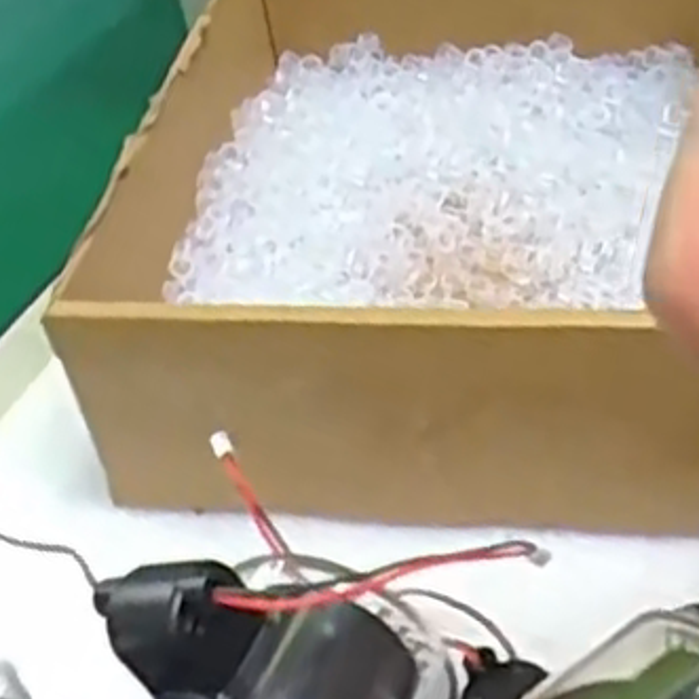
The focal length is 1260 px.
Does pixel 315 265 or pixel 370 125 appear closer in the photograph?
pixel 315 265

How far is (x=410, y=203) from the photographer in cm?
42.1

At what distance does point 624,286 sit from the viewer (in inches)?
14.73

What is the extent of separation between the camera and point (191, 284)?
0.382 m

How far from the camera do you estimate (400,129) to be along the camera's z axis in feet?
1.420

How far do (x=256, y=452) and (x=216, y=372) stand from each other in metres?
0.027

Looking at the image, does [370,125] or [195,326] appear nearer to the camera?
[195,326]

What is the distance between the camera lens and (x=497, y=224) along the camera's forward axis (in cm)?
40.9

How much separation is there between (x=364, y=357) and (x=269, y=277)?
96 millimetres

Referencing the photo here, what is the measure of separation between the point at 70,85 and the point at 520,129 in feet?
0.853

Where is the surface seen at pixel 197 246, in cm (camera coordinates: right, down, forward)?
(-4.7, -3.2, 39.3)

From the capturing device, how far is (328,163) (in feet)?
1.388

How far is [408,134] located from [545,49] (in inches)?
2.41

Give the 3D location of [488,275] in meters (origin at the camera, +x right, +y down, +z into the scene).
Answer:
(0.044, -0.023, 0.395)

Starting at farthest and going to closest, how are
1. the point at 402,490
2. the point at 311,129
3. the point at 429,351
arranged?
1. the point at 311,129
2. the point at 402,490
3. the point at 429,351

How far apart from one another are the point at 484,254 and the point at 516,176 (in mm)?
34

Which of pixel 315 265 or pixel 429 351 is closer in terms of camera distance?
pixel 429 351

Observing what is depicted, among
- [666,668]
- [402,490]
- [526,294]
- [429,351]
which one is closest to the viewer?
[666,668]

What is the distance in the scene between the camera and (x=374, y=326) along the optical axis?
0.291m

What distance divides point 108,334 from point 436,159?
0.158m

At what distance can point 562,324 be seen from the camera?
10.97 inches

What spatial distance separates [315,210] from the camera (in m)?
0.411

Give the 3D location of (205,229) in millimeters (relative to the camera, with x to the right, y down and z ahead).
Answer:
(-45, -38, 399)
